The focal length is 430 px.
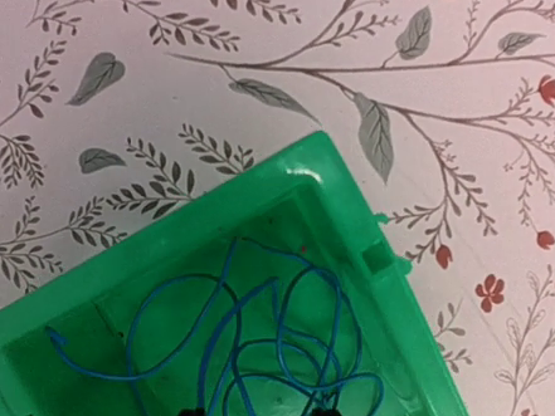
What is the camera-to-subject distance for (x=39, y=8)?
0.182 m

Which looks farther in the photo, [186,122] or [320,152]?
[186,122]

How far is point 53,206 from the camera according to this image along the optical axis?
183 millimetres

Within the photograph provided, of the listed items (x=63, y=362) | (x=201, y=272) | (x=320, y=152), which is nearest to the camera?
(x=320, y=152)

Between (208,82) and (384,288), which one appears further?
(208,82)

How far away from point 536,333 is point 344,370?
101 mm

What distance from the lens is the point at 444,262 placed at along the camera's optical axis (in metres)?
0.183

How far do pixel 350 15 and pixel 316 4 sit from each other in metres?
0.016

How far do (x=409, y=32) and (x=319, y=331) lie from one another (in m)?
0.142

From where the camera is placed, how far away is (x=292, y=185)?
0.105m

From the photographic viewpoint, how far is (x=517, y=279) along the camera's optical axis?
0.183 m

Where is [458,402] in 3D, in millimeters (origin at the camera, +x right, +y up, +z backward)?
(52, -55, -106)

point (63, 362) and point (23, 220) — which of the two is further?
point (23, 220)

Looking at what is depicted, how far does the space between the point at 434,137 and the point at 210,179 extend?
10.1cm

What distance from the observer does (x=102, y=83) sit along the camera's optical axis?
0.182 m

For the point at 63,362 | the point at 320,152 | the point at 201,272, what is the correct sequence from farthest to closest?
the point at 201,272 → the point at 63,362 → the point at 320,152

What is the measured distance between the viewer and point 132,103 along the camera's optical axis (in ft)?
0.598

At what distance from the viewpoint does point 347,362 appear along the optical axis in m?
0.181

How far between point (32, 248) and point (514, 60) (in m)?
0.252

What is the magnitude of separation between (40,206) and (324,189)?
0.146 metres

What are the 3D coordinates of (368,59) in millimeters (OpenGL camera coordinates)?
(41, 66, -182)

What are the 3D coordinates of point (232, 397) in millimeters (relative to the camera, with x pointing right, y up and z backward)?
(-20, -86, -181)

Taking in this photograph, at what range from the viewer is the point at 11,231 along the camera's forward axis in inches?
7.20
